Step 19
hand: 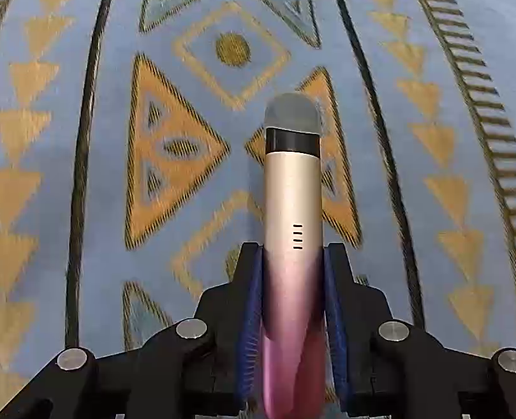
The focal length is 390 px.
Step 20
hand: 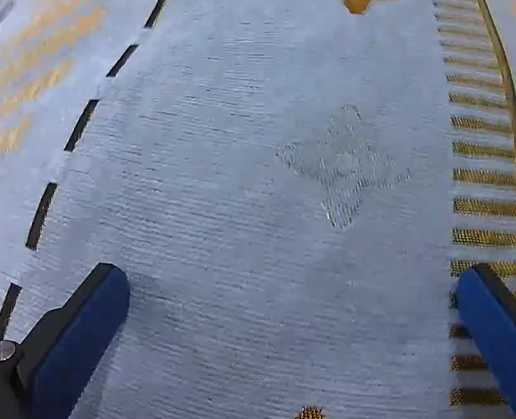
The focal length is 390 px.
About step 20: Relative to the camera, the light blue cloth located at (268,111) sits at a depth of 136 mm.
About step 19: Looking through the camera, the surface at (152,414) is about 59 mm away.
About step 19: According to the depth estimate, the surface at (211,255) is 139 mm from the camera.
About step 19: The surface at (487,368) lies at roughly 68 mm from the camera.
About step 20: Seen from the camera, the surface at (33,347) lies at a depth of 70 mm.
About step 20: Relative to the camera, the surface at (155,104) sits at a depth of 145 mm.
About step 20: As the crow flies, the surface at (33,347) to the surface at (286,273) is 70 mm.
